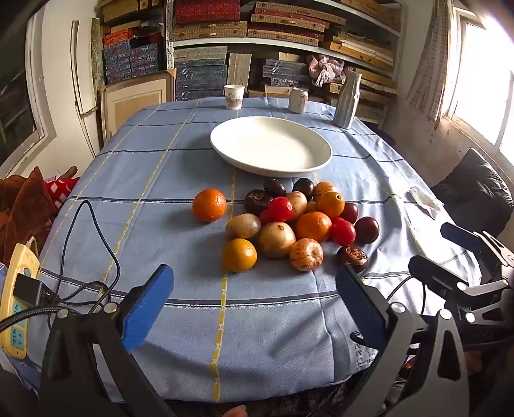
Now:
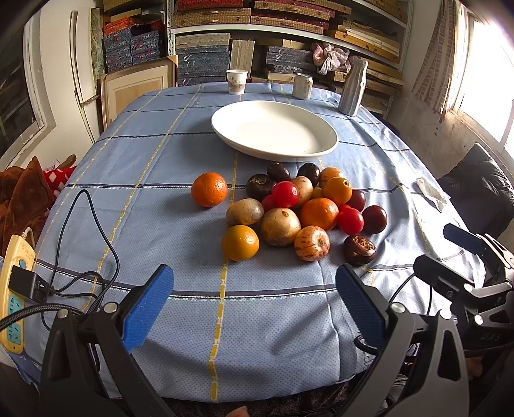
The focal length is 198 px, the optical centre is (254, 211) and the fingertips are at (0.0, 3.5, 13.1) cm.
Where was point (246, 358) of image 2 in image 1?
[246, 361]
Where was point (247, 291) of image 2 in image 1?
[246, 299]
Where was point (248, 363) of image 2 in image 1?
[248, 365]
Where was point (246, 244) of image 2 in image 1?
[245, 256]
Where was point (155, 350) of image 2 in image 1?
[160, 355]
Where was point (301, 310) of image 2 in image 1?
[297, 317]
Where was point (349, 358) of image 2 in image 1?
[343, 359]
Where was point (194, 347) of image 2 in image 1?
[198, 351]
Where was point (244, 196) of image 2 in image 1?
[242, 211]
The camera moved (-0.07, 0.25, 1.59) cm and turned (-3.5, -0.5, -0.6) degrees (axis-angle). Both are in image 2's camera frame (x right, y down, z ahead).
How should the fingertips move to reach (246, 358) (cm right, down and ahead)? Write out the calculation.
Match in image 1: (246, 361)
Lens distortion: too large to triangulate
Estimated depth ≈ 12.7 cm
Right of the camera ≈ -0.6 cm
Down from the camera ≈ 11.9 cm
From the fingertips = (right, down, depth) - fingertips = (-0.6, 11.9, 12.7) - (0.0, 3.5, 13.1) = (-0.6, 8.4, -0.4) cm
Would the fingertips close on that exact spot? no
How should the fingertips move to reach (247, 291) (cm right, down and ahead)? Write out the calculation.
Match in image 1: (246, 299)
Lens distortion: small
Corrected for the turn = (246, 299) rotated by (3.5, 0.5, 0.6) degrees = (247, 285)
Parallax in y = 285 - 291 = -6 px, too small to triangulate
Estimated depth ≈ 17.7 cm
Right of the camera ≈ -0.6 cm
Down from the camera ≈ 7.6 cm
From the fingertips = (right, down, depth) - fingertips = (-0.6, 7.6, 17.7) - (0.0, 3.5, 13.1) = (-0.6, 4.1, 4.6) cm
Would the fingertips close on that exact spot? no
